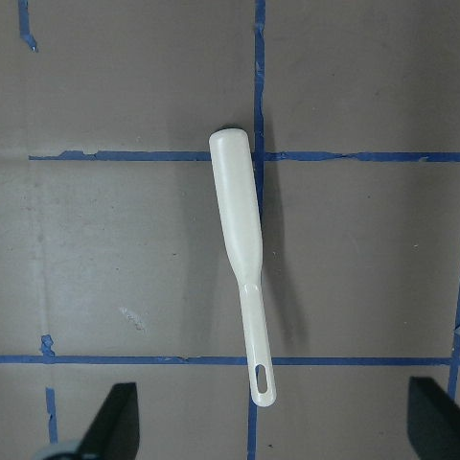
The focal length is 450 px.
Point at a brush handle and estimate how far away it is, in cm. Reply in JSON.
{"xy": [229, 146], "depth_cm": 44.1}
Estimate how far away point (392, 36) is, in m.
0.458
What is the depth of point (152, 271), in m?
0.507
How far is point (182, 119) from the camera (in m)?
0.475
